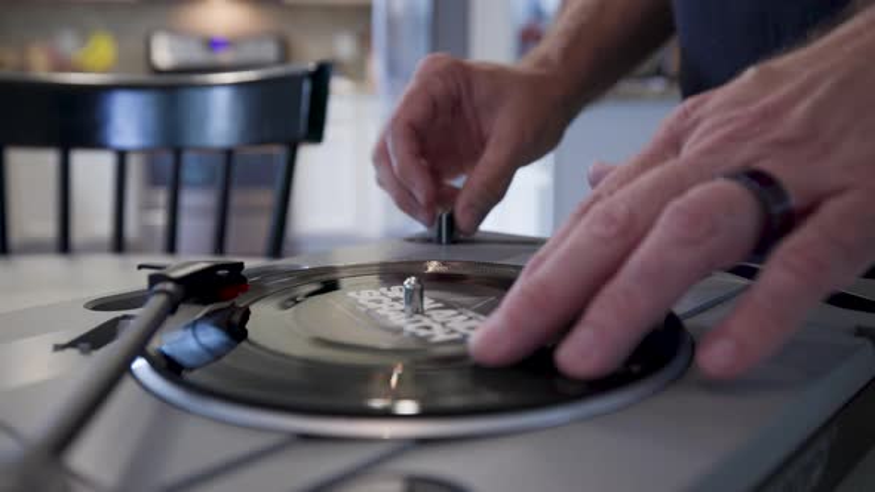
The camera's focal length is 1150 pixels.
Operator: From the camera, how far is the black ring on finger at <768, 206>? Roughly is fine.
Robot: about 37 cm
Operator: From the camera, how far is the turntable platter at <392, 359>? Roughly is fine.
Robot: about 36 cm
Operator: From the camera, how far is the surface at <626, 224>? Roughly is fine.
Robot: about 38 cm
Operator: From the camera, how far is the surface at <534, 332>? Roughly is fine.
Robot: about 36 cm
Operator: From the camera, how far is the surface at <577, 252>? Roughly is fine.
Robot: about 38 cm
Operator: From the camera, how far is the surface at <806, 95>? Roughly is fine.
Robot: about 39 cm
